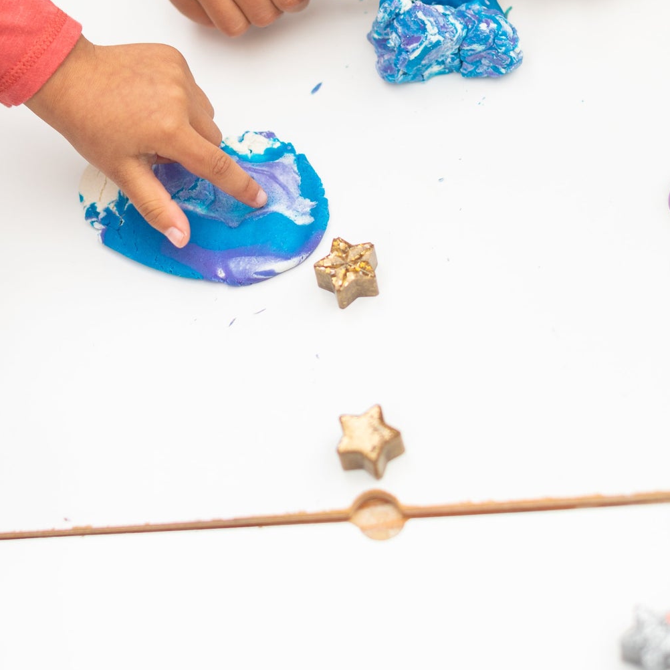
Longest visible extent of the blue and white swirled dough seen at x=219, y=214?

10.7 cm

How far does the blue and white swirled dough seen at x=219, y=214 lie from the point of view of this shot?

70.4 cm

